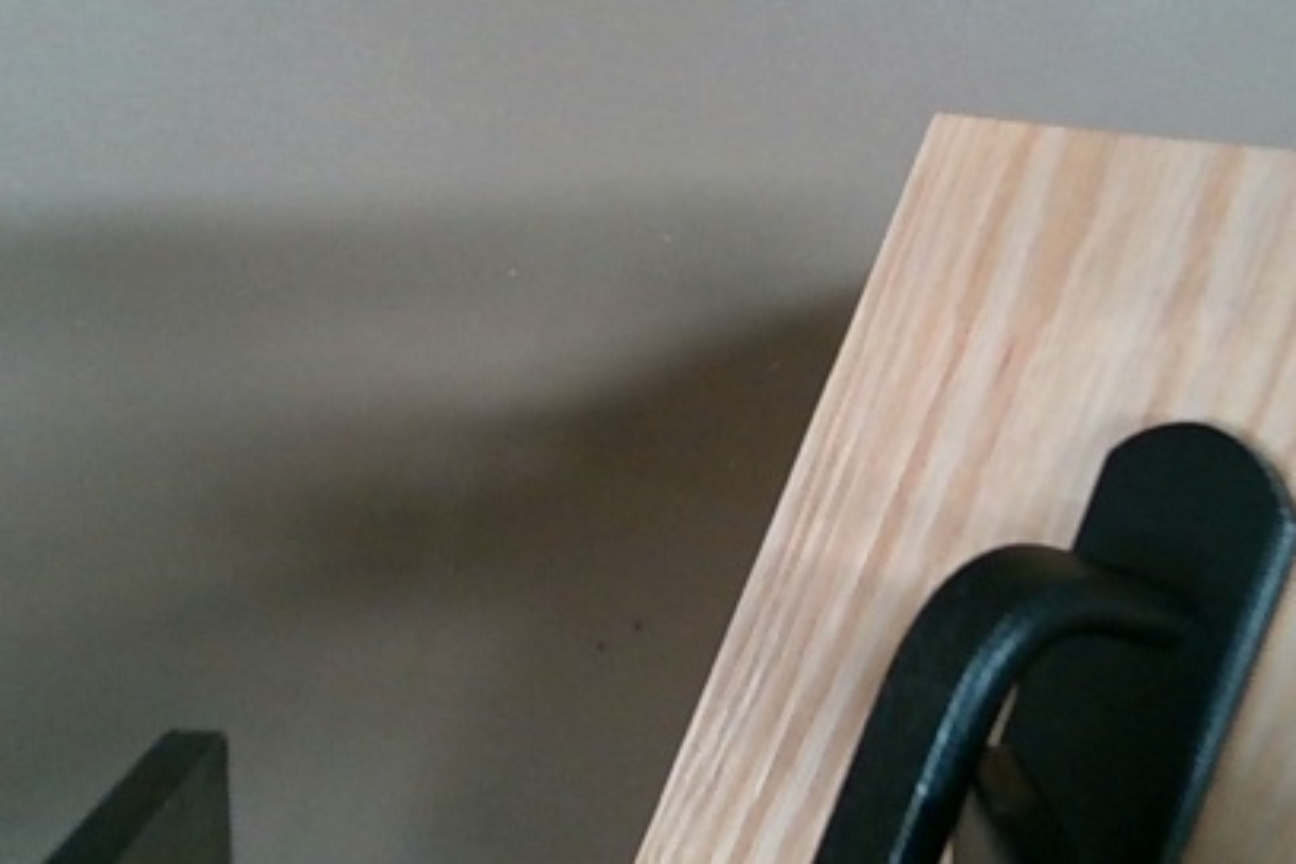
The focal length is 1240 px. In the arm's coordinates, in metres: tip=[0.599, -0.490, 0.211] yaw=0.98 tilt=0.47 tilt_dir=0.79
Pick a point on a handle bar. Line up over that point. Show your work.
Handle bar: at (932, 773)
Going straight down, the gripper lands at: (285, 323)
Gap right in the picture ≈ 0.027 m
Gap up in the picture ≈ 0.005 m, ignoring height (the point only appears below the landing spot because of the viewpoint)
Picture right, in the arm's axes = (cos(yaw), sin(yaw)) = (cos(0.98), sin(0.98)) = (0.557, 0.830)
Picture up, in the arm's axes = (-sin(yaw), cos(yaw)) = (-0.830, 0.557)
Move = gap right * picture right + gap up * picture up = 0.027 * (0.557, 0.830) + 0.005 * (-0.830, 0.557) = (0.011, 0.025) m
Target = tip + move = (0.599, -0.490) + (0.011, 0.025) = (0.610, -0.465) m
Length of the move = sqrt(0.011^2 + 0.025^2) = 0.027 m
Already lined up (within 0.02 m)? 0.027 >= 0.02, so no
